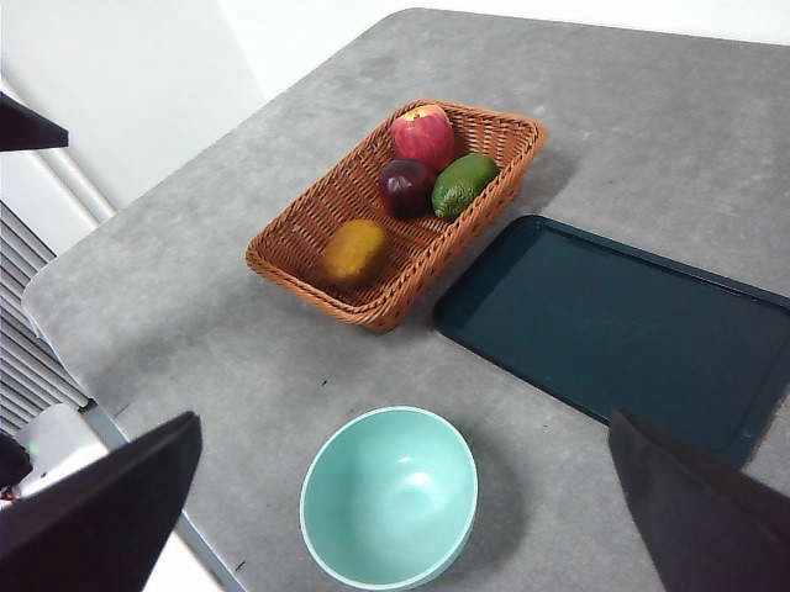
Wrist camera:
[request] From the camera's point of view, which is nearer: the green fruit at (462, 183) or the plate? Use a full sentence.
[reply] Looking at the green fruit at (462, 183) and the plate, the camera sits closer to the plate.
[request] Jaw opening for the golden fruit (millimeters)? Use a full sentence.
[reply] The real-world width of the golden fruit is close to 65 millimeters.
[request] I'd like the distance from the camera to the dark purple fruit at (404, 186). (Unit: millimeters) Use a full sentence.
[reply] The dark purple fruit at (404, 186) appears at a camera distance of 563 millimeters.
